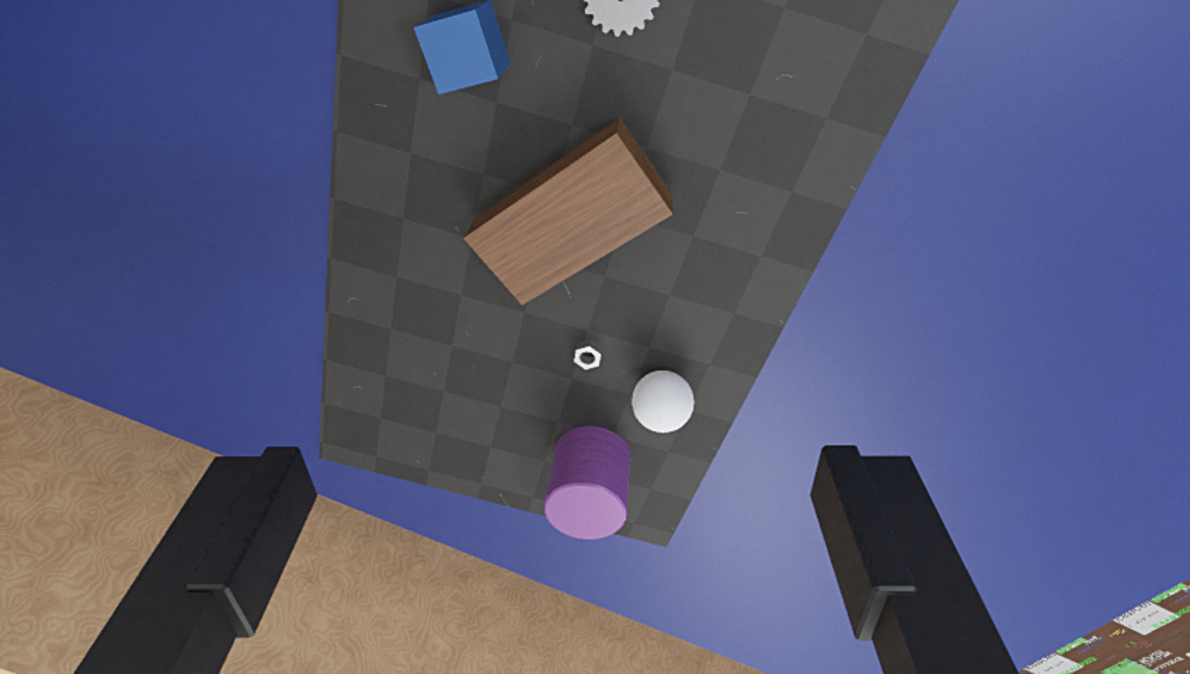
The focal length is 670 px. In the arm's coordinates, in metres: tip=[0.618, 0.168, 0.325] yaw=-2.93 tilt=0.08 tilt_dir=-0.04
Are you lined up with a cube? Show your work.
Cube: at (463, 47)
Going straight down, the gripper lands at: (630, 95)
Gap right in the image ≈ -0.076 m
Gap up in the image ≈ 0.030 m
Image right, in the arm's axes = (cos(yaw), sin(yaw)) = (cos(-2.93), sin(-2.93)) = (-0.978, -0.210)
Image up, in the arm's axes = (-sin(yaw), cos(yaw)) = (0.210, -0.978)
Move = gap right × image right + gap up × image up = -0.076 × (-0.978, -0.210) + 0.030 × (0.210, -0.978) = (0.081, -0.013) m
Goal = tip + move = (0.618, 0.168) + (0.081, -0.013) = (0.699, 0.155) m
Distance to move = √(0.081² + (-0.013)²) = 0.082 m
Lined up (within 0.02 m)? 0.082 ≥ 0.02, so no
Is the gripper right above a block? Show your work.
Block: at (571, 214)
Going straight down, the gripper lands at: (630, 95)
Gap right in the image ≈ -0.029 m
Gap up in the image ≈ -0.054 m
Image right, in the arm's axes = (cos(yaw), sin(yaw)) = (cos(-2.93), sin(-2.93)) = (-0.978, -0.210)
Image up, in the arm's axes = (-sin(yaw), cos(yaw)) = (0.210, -0.978)
Move = gap right × image right + gap up × image up = -0.029 × (-0.978, -0.210) + (-0.054) × (0.210, -0.978) = (0.017, 0.059) m
Goal = tip + move = (0.618, 0.168) + (0.017, 0.059) = (0.635, 0.227) m
Distance to move = √(0.017² + 0.059²) = 0.061 m
Lined up (within 0.02 m)? 0.061 ≥ 0.02, so no
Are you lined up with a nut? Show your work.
Nut: at (588, 360)
Going straight down, the gripper lands at: (630, 95)
Gap right in the image ≈ -0.025 m
Gap up in the image ≈ -0.169 m
Image right, in the arm's axes = (cos(yaw), sin(yaw)) = (cos(-2.93), sin(-2.93)) = (-0.978, -0.210)
Image up, in the arm's axes = (-sin(yaw), cos(yaw)) = (0.210, -0.978)
Move = gap right × image right + gap up × image up = -0.025 × (-0.978, -0.210) + (-0.169) × (0.210, -0.978) = (-0.011, 0.171) m
Goal = tip + move = (0.618, 0.168) + (-0.011, 0.171) = (0.607, 0.339) m
Distance to move = √((-0.011)² + 0.171²) = 0.171 m
Lined up (within 0.02 m)? 0.171 ≥ 0.02, so no
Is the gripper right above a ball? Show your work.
Ball: at (663, 400)
Going straight down, the gripper lands at: (630, 95)
Gap right in the image ≈ 0.024 m
Gap up in the image ≈ -0.175 m
Image right, in the arm's axes = (cos(yaw), sin(yaw)) = (cos(-2.93), sin(-2.93)) = (-0.978, -0.210)
Image up, in the arm's axes = (-sin(yaw), cos(yaw)) = (0.210, -0.978)
Move = gap right × image right + gap up × image up = 0.024 × (-0.978, -0.210) + (-0.175) × (0.210, -0.978) = (-0.060, 0.166) m
Goal = tip + move = (0.618, 0.168) + (-0.060, 0.166) = (0.558, 0.334) m
Distance to move = √((-0.060)² + 0.166²) = 0.177 m
Lined up (within 0.02 m)? 0.177 ≥ 0.02, so no
